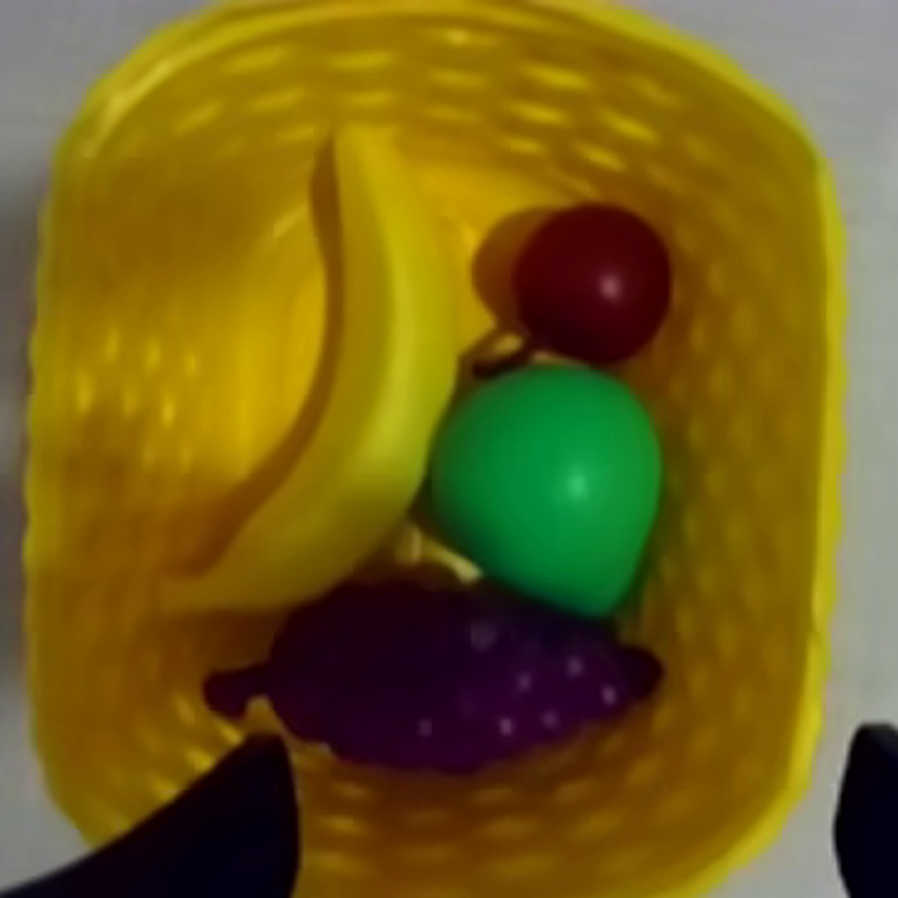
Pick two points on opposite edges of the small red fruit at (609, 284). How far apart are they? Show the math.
Real size ≈ 4.8 cm
Opposite edges: (511, 284), (669, 284)
Size in pixels = 669 - 511 = 158 px
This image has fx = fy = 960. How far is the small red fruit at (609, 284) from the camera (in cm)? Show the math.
Distance from the camera = focal length * real size / size in pixels = 960 * 4.8 / 158 = 29.2 cm
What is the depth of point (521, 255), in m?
0.288
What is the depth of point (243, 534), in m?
0.281
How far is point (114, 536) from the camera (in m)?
0.236
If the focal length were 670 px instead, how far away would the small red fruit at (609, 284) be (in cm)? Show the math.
Distance from the camera = focal length * real size / size in pixels = 670 * 4.8 / 158 = 20.4 cm
